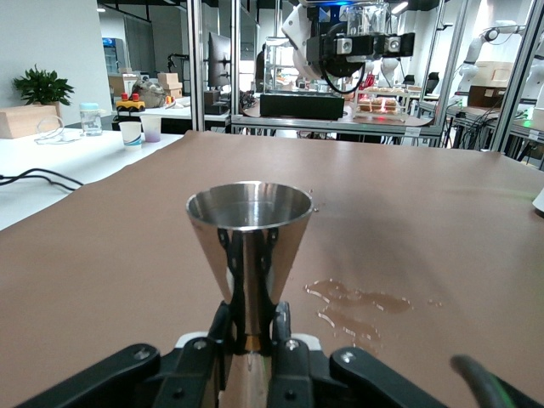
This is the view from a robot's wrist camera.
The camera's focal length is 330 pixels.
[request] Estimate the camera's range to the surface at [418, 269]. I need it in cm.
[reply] 45.5 centimetres
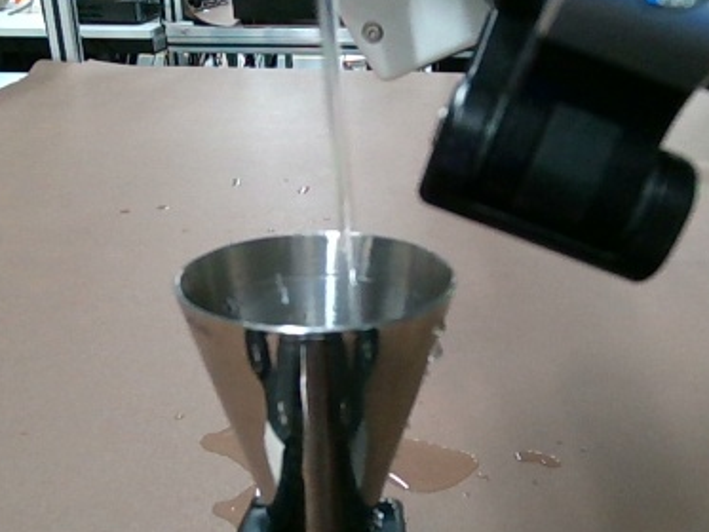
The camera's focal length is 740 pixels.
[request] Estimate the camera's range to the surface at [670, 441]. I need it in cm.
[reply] 34.3 centimetres
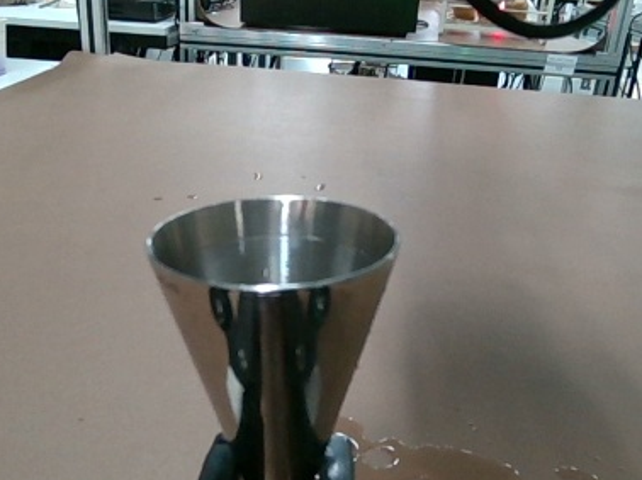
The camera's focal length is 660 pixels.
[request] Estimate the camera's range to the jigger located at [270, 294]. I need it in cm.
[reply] 10.3 centimetres
